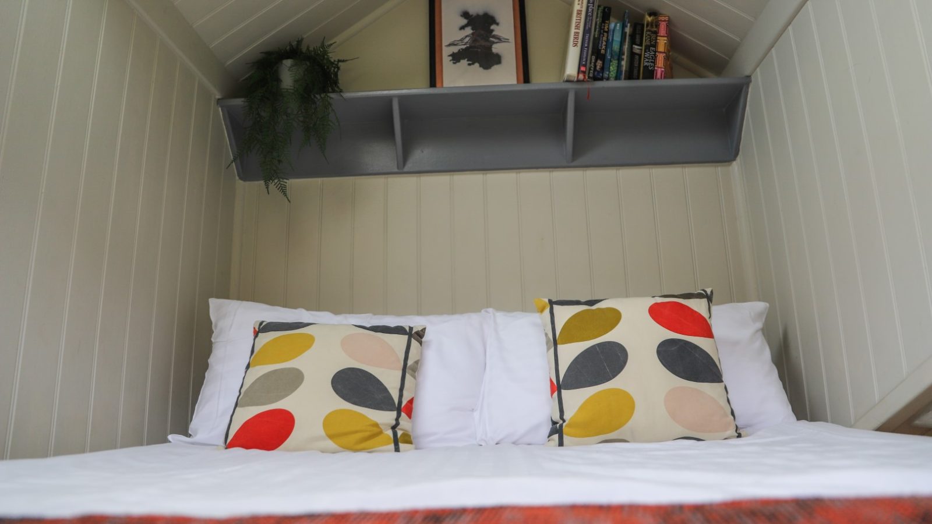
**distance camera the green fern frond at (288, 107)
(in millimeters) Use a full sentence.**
The distance between the lens and the green fern frond at (288, 107) is 2205 millimeters.

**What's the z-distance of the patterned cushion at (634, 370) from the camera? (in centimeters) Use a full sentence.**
The patterned cushion at (634, 370) has a depth from the camera of 175.7 centimeters.

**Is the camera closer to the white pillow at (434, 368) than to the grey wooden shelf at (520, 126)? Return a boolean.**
True

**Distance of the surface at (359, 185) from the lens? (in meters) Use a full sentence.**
From the lens, the surface at (359, 185) is about 2.437 meters away.

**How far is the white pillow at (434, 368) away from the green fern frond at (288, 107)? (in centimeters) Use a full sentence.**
The distance of the white pillow at (434, 368) from the green fern frond at (288, 107) is about 83.6 centimeters.

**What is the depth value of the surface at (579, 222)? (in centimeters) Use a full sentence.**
The distance between the lens and the surface at (579, 222) is 238.6 centimeters.

